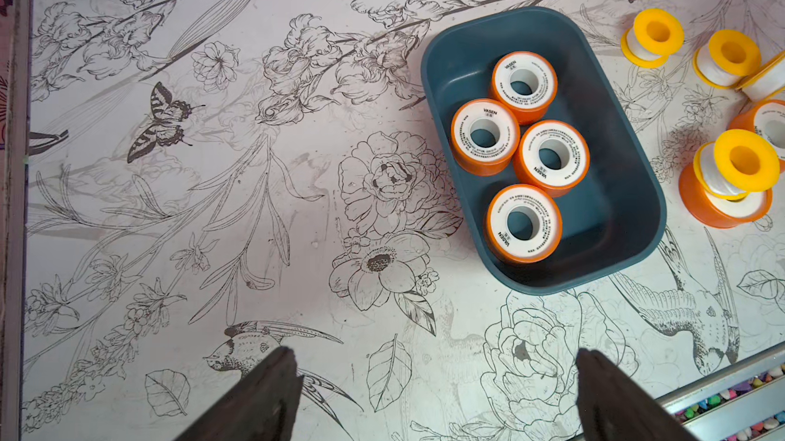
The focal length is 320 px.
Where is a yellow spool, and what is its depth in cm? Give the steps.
Location: (656, 39)
Endpoints: (633, 25), (672, 53)
Span in pixels = √((672 − 633)² + (53 − 25)²) = 48 px
Physical span ≈ 5.2 cm
Distance from the camera = focal length × physical span / span in pixels = 320 × 5.2 / 48 = 34.7 cm
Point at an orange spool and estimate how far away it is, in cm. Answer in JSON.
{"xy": [703, 206], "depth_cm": 31.4}
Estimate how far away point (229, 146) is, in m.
0.350
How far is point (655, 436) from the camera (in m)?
0.067
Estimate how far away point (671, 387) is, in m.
0.285
